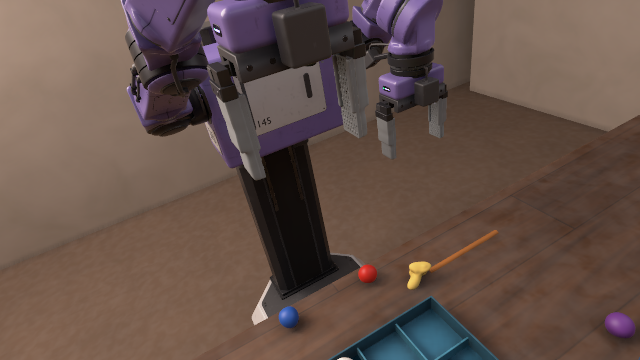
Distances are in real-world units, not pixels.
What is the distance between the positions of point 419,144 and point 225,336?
5.839ft

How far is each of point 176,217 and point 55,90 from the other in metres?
0.96

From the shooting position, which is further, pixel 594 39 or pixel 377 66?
pixel 377 66

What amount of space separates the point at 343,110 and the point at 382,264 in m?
0.43

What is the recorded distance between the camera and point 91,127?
2.12m

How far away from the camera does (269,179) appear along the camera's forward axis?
112.4 centimetres

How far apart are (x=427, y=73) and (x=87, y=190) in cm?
233.9

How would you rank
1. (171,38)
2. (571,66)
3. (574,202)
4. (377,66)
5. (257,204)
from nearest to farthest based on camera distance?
(171,38)
(574,202)
(257,204)
(571,66)
(377,66)

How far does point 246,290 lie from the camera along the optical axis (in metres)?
1.76

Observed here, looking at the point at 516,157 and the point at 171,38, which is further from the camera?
the point at 516,157

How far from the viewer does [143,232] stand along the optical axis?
7.526ft

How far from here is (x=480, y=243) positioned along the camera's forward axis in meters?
0.71

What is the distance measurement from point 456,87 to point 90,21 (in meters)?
2.81

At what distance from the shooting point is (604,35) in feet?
7.13

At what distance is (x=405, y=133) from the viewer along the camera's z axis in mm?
2788

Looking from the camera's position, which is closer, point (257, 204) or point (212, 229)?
point (257, 204)

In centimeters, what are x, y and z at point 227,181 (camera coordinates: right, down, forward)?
(-66.0, 1.1, 263.7)

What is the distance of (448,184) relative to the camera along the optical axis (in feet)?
7.17

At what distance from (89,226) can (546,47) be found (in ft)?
10.61

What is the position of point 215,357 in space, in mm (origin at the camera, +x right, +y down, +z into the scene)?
(-170, 289, 602)

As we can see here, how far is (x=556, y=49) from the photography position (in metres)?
2.45

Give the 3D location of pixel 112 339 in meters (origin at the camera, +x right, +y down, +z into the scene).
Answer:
(-0.931, 0.715, 1.657)

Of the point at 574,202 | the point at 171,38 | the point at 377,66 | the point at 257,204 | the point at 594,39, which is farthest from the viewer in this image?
the point at 377,66
